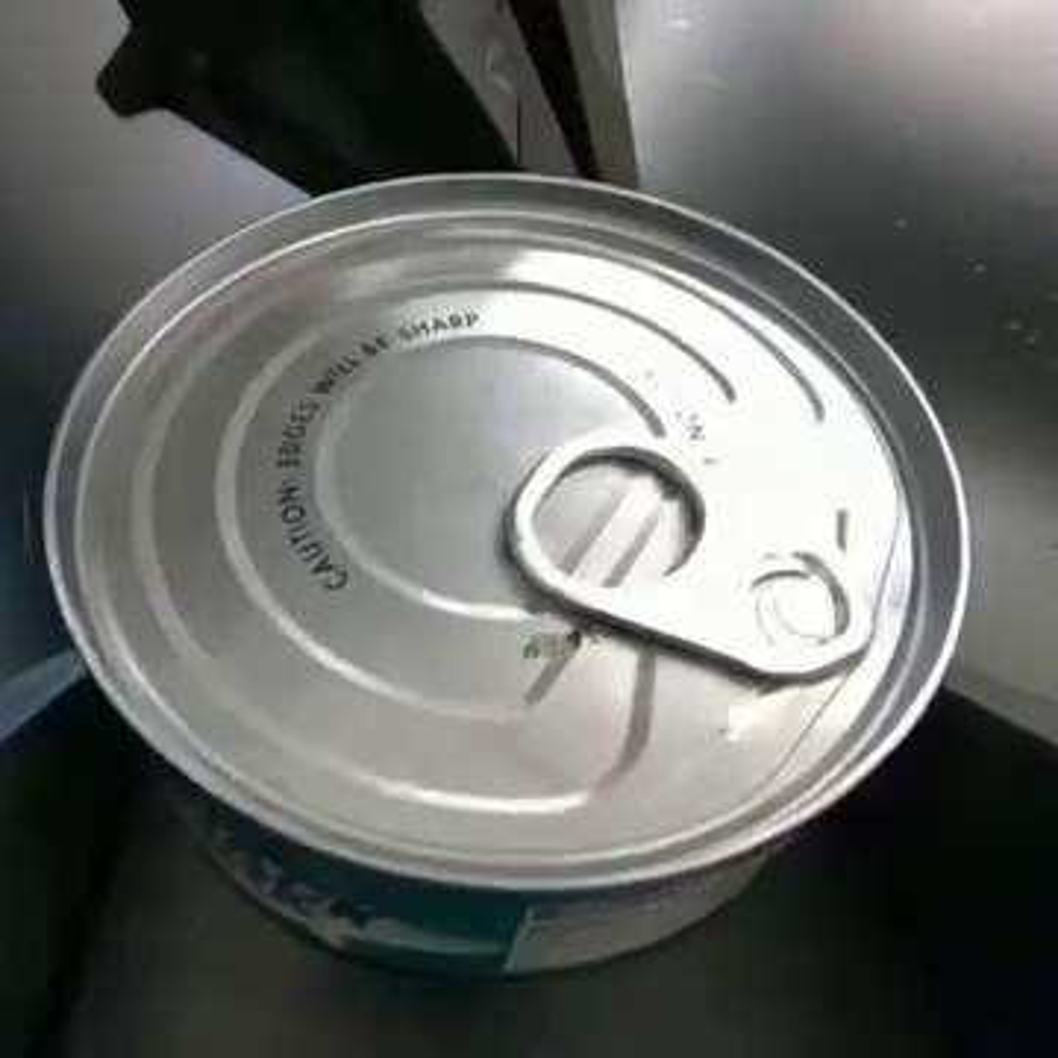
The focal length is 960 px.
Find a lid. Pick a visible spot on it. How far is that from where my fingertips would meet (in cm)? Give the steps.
Where the fingertips would meet: at (511, 687), depth ≈ 10.9 cm
Lid: at (439, 327), depth ≈ 10.0 cm
Ahead = object depth - fingertip depth = 10.0 - 10.9 = -0.9 cm
Right of the fingertips ≈ -0.8 cm
Down from the fingertips ≈ -3.9 cm
Straight-line distance = √(ahead² + right² + down²) = √((-0.9)² + (-0.8)² + (-3.9)²) = 4.1 cm
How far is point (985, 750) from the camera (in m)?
0.08
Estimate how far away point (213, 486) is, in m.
0.09
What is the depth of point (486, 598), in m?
0.09
